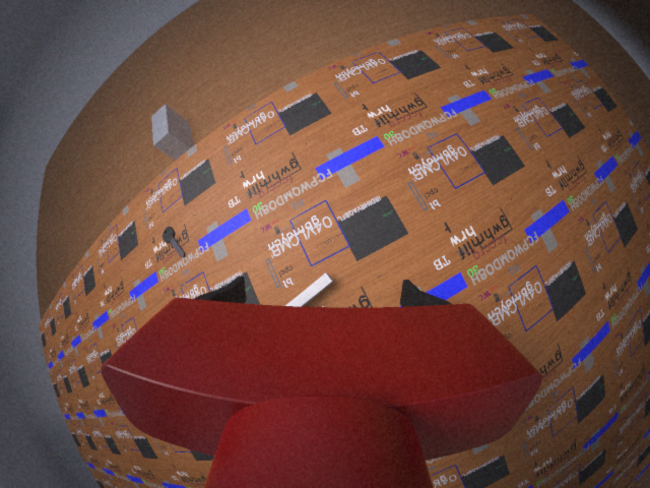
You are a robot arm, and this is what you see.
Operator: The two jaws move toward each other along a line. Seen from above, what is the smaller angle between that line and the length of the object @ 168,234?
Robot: 40 deg
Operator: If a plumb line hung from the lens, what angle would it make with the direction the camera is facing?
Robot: 15 deg
